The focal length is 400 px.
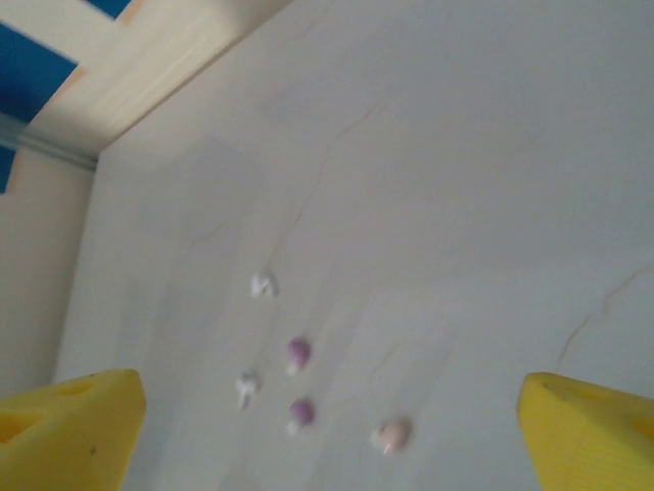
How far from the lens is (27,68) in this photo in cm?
64.5

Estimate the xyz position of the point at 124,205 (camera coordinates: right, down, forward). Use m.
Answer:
(-0.354, -0.071, 0.703)

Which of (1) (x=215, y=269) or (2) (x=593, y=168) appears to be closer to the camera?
(2) (x=593, y=168)

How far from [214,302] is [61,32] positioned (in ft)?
1.55

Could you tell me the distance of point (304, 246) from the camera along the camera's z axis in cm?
38.7

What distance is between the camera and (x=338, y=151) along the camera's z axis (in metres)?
0.39

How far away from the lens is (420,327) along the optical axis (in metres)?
0.29

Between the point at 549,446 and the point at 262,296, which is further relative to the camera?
the point at 262,296

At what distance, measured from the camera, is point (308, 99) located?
0.44 meters

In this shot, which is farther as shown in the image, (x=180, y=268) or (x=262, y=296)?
(x=180, y=268)

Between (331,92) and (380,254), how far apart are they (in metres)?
0.19

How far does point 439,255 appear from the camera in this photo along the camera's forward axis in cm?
29.4

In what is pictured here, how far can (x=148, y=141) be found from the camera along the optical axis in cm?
70.2

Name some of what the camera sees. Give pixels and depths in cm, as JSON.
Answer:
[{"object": "white bud", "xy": [263, 285], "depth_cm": 40.0}, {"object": "purple bud", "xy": [297, 352], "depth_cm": 35.7}, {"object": "pink bud", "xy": [392, 435], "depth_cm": 28.1}]

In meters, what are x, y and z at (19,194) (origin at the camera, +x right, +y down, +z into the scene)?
(-0.597, -0.099, 0.778)

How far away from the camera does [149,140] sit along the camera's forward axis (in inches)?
27.52

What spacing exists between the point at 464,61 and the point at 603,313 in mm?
215

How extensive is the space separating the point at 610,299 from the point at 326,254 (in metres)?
0.21
